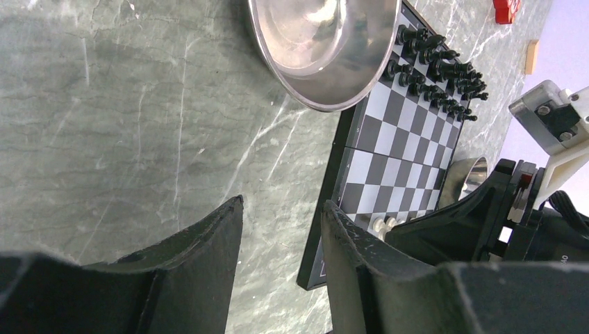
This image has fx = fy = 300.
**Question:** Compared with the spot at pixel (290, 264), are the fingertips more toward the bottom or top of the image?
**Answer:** top

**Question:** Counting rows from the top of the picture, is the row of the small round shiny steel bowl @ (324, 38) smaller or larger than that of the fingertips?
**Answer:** smaller

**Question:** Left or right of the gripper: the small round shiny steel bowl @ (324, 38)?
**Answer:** right

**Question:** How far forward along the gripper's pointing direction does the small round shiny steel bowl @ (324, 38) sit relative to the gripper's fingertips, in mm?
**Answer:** 144

